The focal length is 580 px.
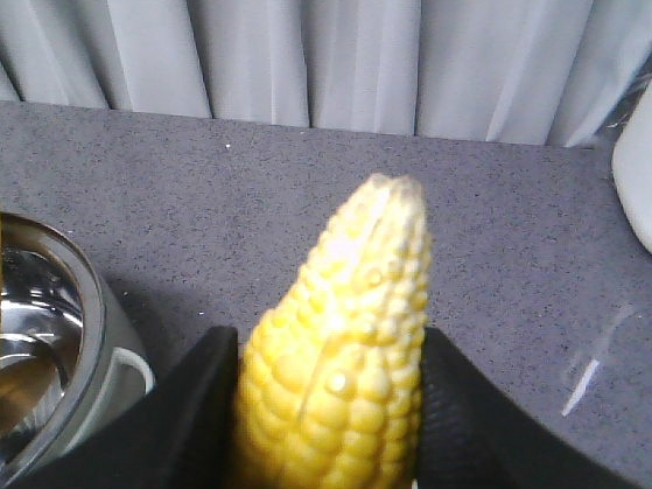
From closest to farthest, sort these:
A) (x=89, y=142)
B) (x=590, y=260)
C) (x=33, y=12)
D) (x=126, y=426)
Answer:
(x=126, y=426)
(x=590, y=260)
(x=33, y=12)
(x=89, y=142)

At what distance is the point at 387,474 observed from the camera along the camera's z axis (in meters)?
0.102

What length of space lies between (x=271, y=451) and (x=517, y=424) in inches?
1.63

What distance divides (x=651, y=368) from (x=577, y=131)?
0.943 feet

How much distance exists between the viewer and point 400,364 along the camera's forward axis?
102mm

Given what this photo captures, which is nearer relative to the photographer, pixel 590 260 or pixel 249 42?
pixel 590 260

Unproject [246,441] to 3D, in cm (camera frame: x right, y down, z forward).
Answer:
(-1.4, 3.5, 10.4)

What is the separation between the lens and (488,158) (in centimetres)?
66.9

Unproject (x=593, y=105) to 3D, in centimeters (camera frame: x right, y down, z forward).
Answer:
(29.6, -15.4, 64.2)

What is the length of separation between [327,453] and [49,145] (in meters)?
0.695

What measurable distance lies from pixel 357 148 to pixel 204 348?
1.960ft

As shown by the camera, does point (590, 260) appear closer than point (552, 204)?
Yes

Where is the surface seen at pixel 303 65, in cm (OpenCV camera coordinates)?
(-2.5, -20.1, 64.6)

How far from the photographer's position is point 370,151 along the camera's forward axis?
0.680 m

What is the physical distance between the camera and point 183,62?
0.658m

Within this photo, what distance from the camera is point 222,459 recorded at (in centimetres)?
10.3

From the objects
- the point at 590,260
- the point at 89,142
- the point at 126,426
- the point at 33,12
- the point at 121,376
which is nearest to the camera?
the point at 126,426

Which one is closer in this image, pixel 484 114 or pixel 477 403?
pixel 477 403

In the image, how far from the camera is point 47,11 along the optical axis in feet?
2.036

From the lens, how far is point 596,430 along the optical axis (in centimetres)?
46.9

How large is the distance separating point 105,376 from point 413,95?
45.0cm

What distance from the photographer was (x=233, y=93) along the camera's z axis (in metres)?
0.706

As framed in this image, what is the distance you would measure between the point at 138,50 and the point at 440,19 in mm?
339
